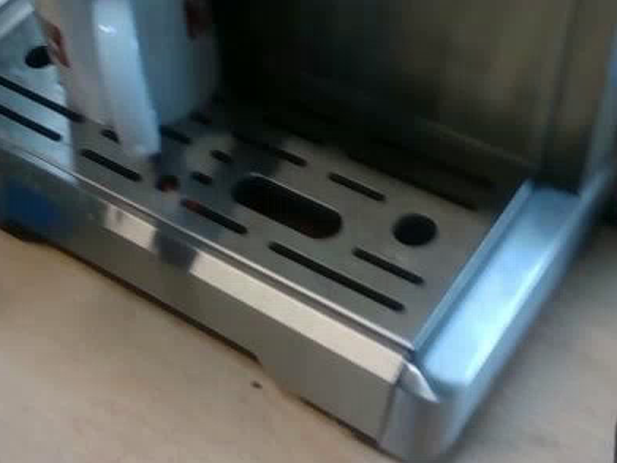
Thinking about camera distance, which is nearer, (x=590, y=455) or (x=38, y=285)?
(x=590, y=455)

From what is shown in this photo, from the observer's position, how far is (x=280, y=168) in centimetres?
44.6

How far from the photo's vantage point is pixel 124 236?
432mm

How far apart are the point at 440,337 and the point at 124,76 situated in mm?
162

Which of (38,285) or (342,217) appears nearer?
(342,217)

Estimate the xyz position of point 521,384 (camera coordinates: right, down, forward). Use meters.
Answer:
(0.095, 0.069, 0.433)

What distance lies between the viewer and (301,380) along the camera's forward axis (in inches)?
16.19

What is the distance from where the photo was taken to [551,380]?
43.4cm

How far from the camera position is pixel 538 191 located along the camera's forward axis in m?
0.432

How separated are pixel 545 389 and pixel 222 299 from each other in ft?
0.489

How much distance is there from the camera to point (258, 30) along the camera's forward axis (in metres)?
0.481

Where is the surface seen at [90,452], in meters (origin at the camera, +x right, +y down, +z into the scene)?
(-0.096, 0.098, 0.420)

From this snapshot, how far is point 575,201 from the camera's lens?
16.97 inches

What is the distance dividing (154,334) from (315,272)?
9.8 centimetres

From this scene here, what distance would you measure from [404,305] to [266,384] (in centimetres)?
8.4

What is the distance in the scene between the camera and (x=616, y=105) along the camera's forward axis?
420 millimetres

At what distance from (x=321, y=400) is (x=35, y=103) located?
209 millimetres

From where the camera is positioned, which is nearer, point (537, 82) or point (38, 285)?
point (537, 82)

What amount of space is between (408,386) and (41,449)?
0.169 m

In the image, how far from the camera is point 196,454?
0.417 meters

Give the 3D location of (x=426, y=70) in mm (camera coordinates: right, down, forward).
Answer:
(52, -71, 435)
